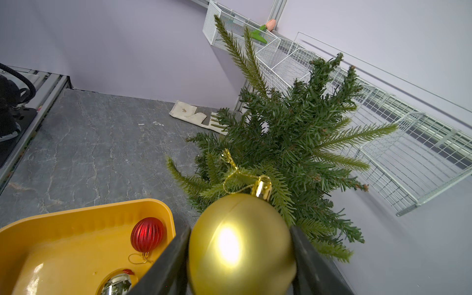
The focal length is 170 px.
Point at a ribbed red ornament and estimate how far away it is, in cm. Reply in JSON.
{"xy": [148, 230], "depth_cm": 30.8}
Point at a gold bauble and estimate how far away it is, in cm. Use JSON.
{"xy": [241, 257], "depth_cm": 6.6}
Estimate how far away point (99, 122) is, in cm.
51.5
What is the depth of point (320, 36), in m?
0.543
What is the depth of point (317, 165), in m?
0.207
